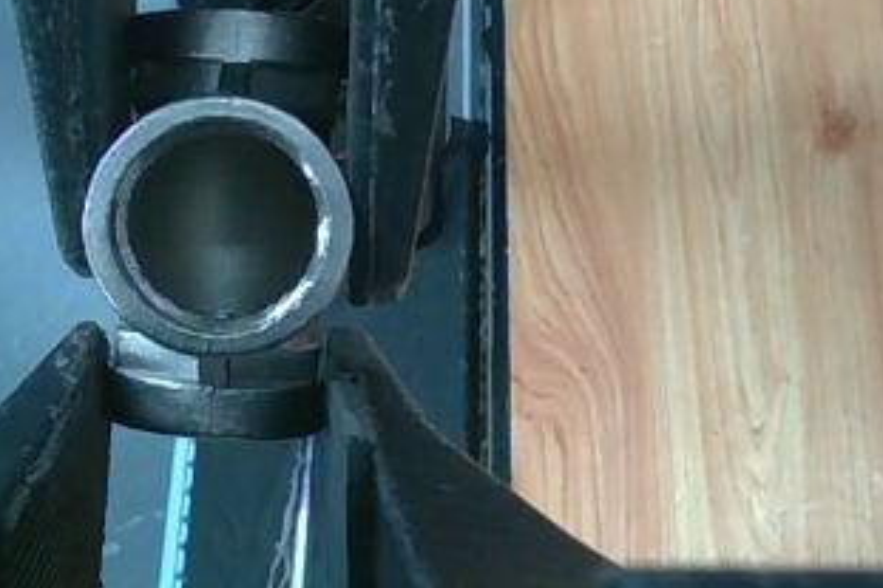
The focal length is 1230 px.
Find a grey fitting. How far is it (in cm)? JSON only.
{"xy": [214, 191], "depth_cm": 12.4}
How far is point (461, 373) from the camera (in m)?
0.431
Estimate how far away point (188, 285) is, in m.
0.124
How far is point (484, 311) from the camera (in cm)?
43.9
